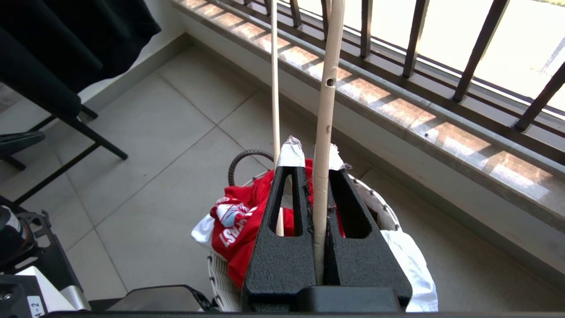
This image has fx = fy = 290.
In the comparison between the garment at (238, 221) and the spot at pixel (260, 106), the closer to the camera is the garment at (238, 221).
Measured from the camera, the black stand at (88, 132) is 105.5 cm away.
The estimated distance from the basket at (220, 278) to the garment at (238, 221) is 14.7 cm.
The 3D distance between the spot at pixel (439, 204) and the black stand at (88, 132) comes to 120.3 cm.
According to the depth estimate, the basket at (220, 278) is 54.4 cm from the camera.
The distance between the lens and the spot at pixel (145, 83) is 145.2 cm.
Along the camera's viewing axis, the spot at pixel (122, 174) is 117.6 cm out.
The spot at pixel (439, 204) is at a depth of 79.6 cm.
